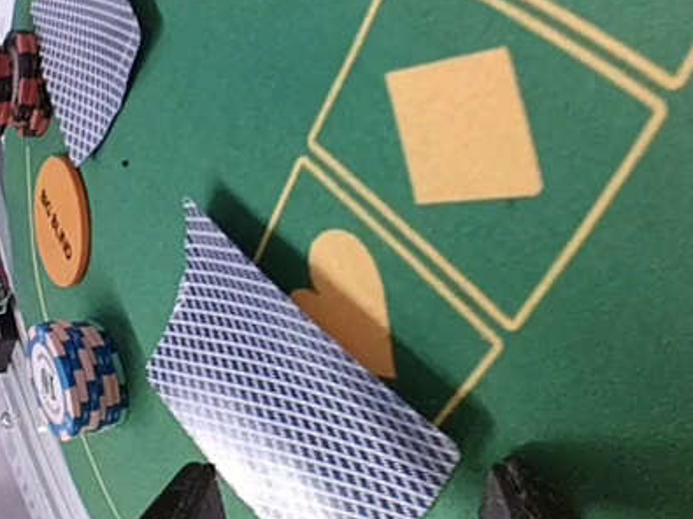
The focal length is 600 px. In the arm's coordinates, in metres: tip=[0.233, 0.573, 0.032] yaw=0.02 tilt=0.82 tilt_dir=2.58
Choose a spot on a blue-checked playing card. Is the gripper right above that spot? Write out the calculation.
Blue-checked playing card: at (339, 467)
Spot straight below the gripper: (393, 464)
Gap right in the picture ≈ -0.012 m
Gap up in the picture ≈ -0.004 m
Picture right, in the arm's axes = (cos(yaw), sin(yaw)) = (cos(0.02), sin(0.02)) = (1.000, 0.020)
Picture up, in the arm's axes = (-sin(yaw), cos(yaw)) = (-0.020, 1.000)
Move = gap right * picture right + gap up * picture up = -0.012 * (1.000, 0.020) + (-0.004) * (-0.020, 1.000) = (-0.012, -0.004) m
New position = tip + move = (0.233, 0.573) + (-0.012, -0.004) = (0.221, 0.569) m
Distance to move = sqrt((-0.012)^2 + (-0.004)^2) = 0.013 m
Lined up (within 0.02 m)? 0.013 < 0.02, so yes
